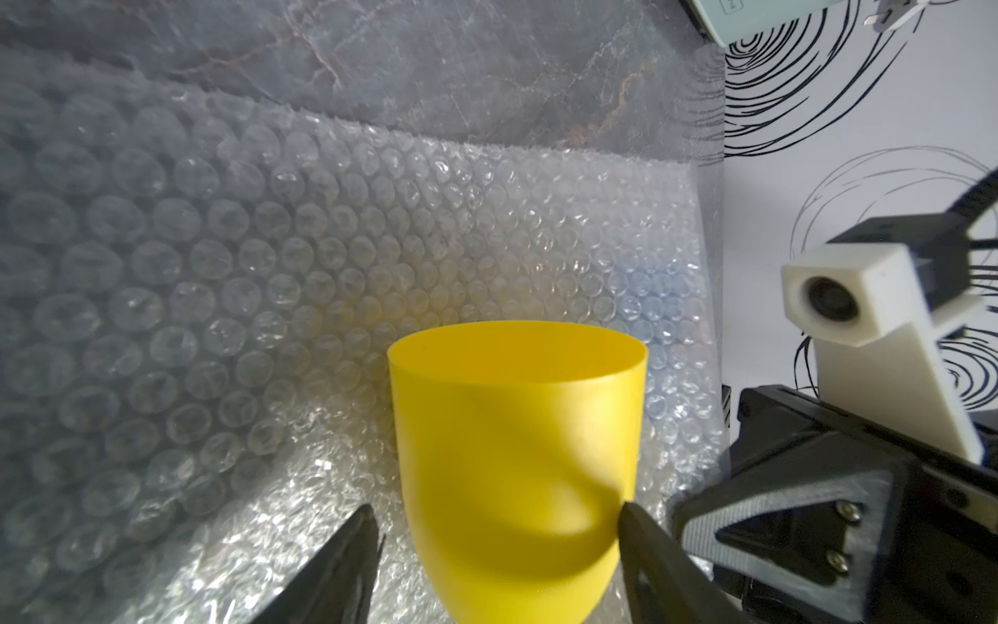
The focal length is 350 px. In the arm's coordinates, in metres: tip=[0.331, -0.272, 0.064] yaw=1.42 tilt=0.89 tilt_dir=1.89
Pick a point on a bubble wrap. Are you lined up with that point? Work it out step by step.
Bubble wrap: pixel (230, 241)
Spot straight below the gripper: (495, 512)
Offset right in the image ≈ -0.044 m
Offset up in the image ≈ 0.069 m
Image right, in the arm's axes = (cos(yaw), sin(yaw)) = (cos(1.42), sin(1.42)) = (0.150, 0.989)
Image up, in the arm's axes = (-sin(yaw), cos(yaw)) = (-0.989, 0.150)
Move = offset right · image right + offset up · image up = -0.044 · (0.150, 0.989) + 0.069 · (-0.989, 0.150) = (-0.075, -0.033) m
New position = tip + move = (0.331, -0.272) + (-0.075, -0.033) = (0.256, -0.305) m
Length of the move = √((-0.075)² + (-0.033)²) = 0.082 m
Lined up (within 0.02 m)? 0.082 ≥ 0.02, so no
